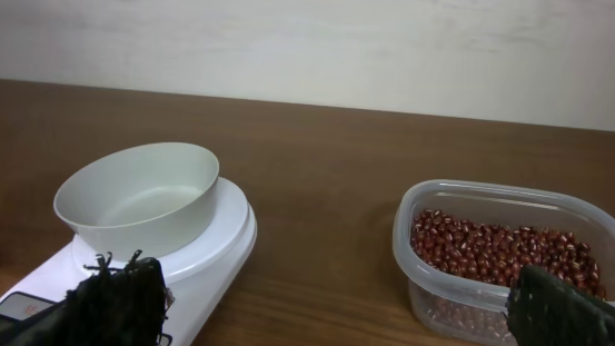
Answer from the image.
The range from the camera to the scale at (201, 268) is 277 mm.
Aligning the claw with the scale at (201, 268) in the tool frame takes 109 mm to the left and 129 mm down.
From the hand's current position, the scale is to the left.
